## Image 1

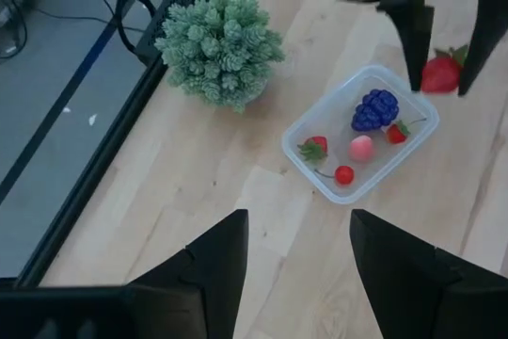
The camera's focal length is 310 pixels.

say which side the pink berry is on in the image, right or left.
Right.
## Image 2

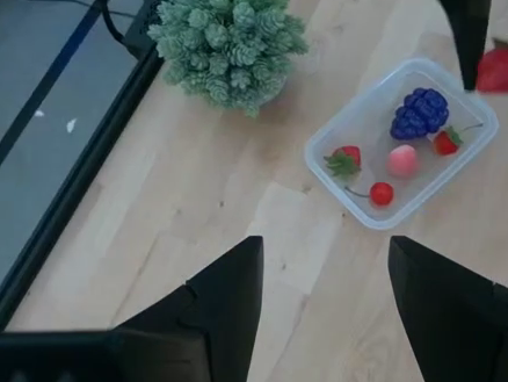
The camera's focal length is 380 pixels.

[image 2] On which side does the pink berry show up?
Right.
